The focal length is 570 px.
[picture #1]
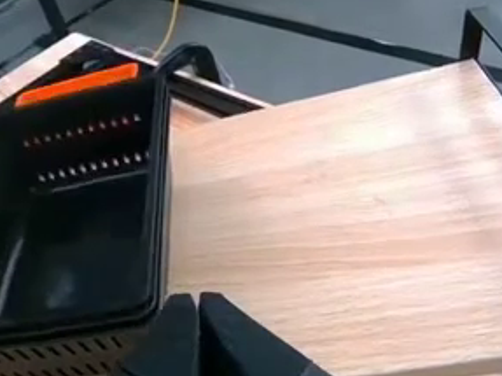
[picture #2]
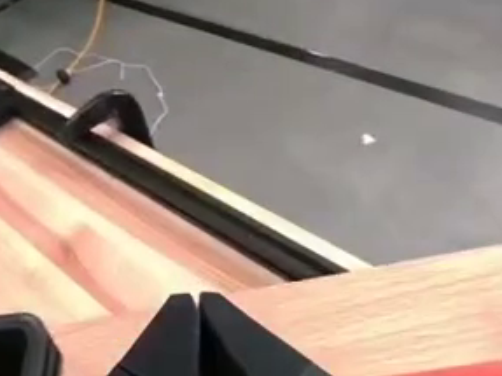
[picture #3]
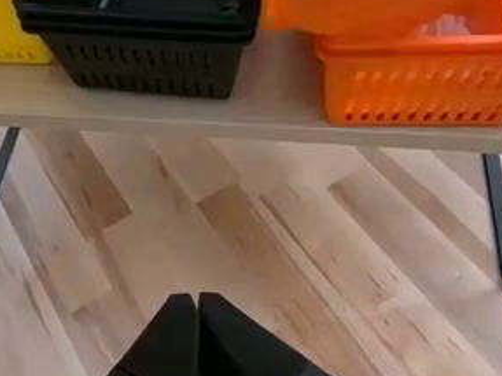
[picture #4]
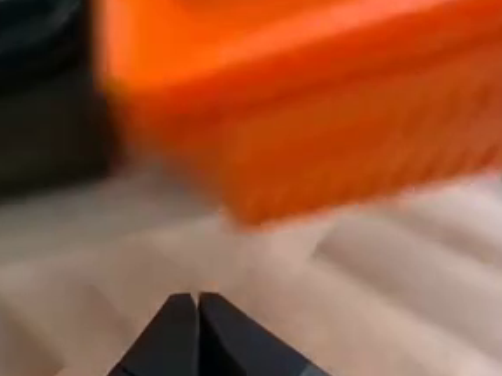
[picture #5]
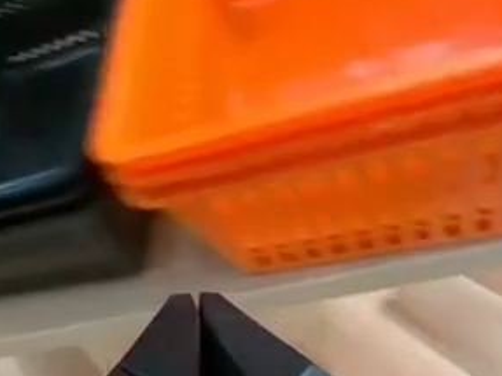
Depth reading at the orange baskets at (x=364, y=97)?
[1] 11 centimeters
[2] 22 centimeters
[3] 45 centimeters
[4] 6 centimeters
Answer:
[1]
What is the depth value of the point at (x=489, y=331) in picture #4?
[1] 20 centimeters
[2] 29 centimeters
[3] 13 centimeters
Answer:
[2]
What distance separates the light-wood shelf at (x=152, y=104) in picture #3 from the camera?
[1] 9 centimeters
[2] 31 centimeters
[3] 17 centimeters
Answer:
[2]
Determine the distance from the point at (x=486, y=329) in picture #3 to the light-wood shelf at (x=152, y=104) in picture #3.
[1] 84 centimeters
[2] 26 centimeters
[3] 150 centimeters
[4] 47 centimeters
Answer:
[2]
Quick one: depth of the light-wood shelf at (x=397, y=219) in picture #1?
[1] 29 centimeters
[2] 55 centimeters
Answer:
[1]
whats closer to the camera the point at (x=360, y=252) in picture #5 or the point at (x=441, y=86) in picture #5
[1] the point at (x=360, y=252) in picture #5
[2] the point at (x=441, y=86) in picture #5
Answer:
[2]
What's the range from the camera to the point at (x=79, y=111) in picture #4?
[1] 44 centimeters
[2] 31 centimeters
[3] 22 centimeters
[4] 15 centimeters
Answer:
[4]
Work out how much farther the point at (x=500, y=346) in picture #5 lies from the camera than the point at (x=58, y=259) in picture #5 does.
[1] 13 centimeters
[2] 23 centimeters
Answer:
[1]
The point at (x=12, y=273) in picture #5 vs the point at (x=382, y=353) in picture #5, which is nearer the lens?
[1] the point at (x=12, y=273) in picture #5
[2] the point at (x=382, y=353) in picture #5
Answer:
[1]
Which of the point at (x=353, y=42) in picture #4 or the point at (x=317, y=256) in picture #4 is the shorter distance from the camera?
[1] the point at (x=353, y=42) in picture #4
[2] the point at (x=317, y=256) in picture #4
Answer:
[1]
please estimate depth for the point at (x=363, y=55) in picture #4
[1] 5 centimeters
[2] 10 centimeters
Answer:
[2]
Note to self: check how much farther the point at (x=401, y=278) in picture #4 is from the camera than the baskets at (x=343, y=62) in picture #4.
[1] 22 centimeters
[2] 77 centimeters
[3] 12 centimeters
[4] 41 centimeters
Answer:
[1]
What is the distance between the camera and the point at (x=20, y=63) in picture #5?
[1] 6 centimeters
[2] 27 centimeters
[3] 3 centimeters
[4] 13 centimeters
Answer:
[2]
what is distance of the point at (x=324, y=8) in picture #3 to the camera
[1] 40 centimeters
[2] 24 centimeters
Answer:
[2]
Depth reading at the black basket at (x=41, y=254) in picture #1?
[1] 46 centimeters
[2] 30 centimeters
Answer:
[2]
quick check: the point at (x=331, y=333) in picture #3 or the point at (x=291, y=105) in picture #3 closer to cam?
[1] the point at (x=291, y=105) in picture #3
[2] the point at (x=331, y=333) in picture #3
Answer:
[1]
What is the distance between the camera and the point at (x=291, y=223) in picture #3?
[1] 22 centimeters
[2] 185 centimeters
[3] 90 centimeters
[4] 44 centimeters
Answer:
[4]
